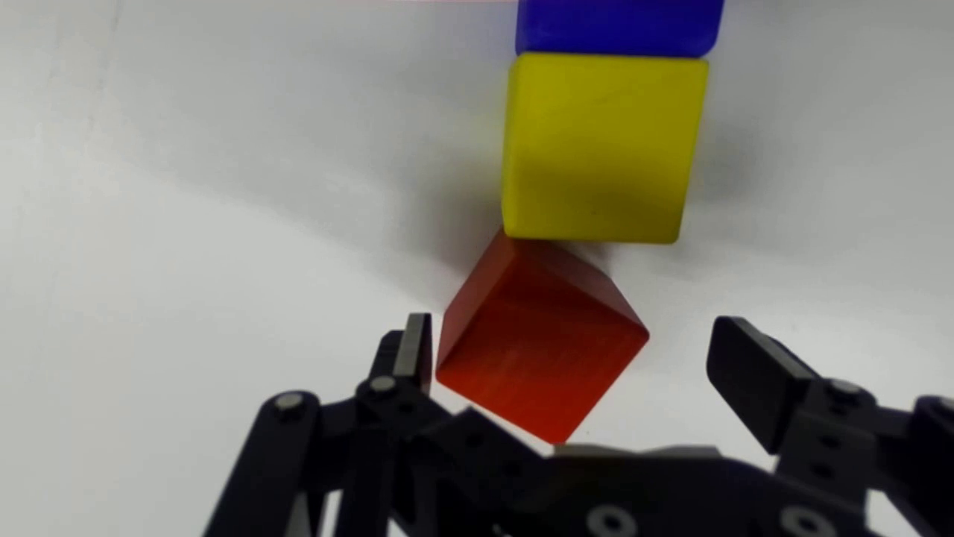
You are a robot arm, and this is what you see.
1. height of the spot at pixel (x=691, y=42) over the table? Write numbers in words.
Five centimetres
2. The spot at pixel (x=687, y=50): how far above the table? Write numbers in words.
Five centimetres
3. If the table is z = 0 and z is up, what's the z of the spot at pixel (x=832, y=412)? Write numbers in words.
Ten centimetres
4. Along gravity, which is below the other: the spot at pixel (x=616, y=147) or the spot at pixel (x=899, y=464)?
The spot at pixel (x=616, y=147)
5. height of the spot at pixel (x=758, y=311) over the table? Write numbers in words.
Zero centimetres
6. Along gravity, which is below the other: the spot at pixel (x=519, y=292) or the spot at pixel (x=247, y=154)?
The spot at pixel (x=247, y=154)
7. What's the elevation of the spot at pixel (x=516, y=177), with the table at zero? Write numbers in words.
Five centimetres
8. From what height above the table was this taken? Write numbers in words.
Nineteen centimetres
